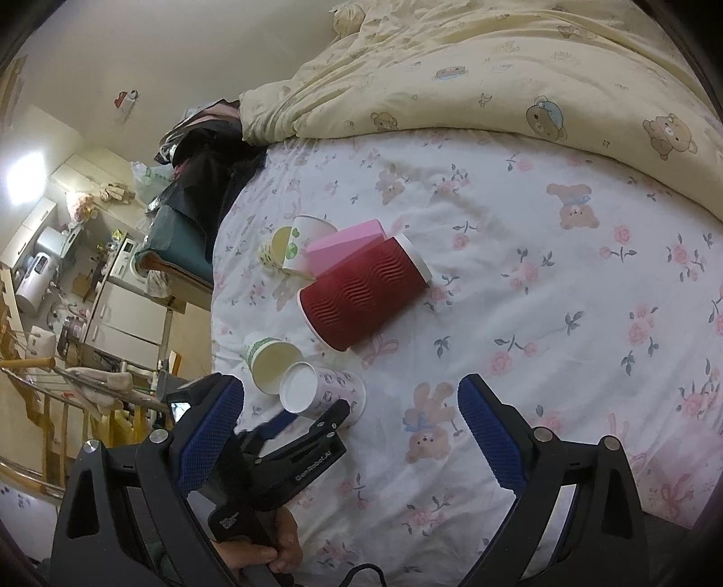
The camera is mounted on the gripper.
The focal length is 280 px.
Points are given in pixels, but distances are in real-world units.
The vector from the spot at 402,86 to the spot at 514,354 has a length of 42.6 centimeters.
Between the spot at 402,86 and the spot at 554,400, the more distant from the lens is the spot at 402,86.
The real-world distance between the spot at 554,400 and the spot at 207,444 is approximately 23.2 centimeters.
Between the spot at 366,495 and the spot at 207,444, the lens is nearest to the spot at 207,444.
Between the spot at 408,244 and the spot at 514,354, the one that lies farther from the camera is the spot at 408,244.
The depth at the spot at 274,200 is 60.0 centimeters.
